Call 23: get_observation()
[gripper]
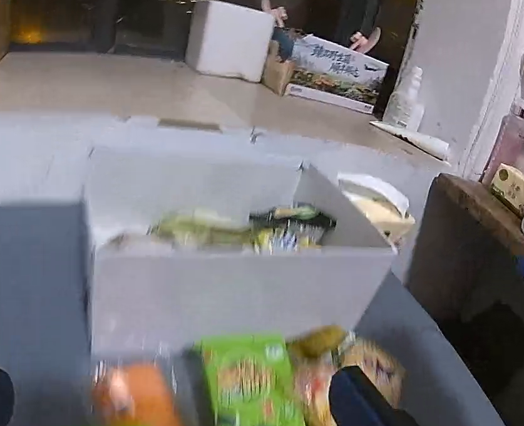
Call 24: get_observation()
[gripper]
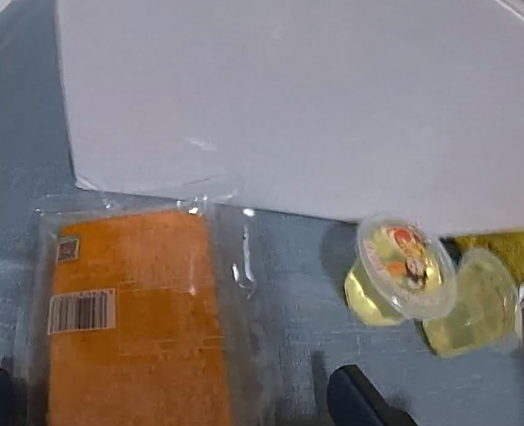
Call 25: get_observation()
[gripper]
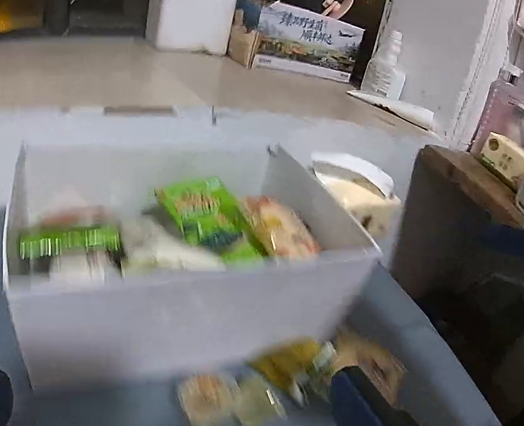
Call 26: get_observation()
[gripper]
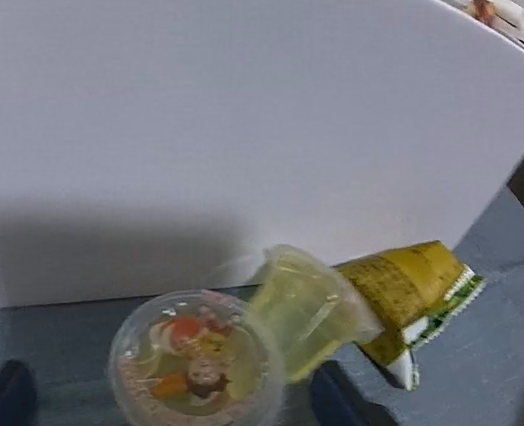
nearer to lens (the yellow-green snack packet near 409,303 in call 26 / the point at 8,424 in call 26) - the point at 8,424 in call 26
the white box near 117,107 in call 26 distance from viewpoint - 8 centimeters
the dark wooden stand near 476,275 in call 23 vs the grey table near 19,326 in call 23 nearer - the grey table
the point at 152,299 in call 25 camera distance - 23 centimeters
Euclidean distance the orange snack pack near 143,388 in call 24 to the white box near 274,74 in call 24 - 10 centimeters
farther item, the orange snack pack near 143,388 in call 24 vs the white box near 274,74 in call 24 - the white box
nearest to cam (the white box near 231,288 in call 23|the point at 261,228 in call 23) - the white box near 231,288 in call 23
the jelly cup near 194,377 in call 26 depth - 9 centimeters
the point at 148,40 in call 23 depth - 94 centimeters
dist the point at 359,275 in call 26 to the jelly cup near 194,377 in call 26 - 8 centimeters
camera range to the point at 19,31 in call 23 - 76 centimeters
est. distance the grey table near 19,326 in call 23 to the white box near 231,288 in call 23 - 20 centimeters
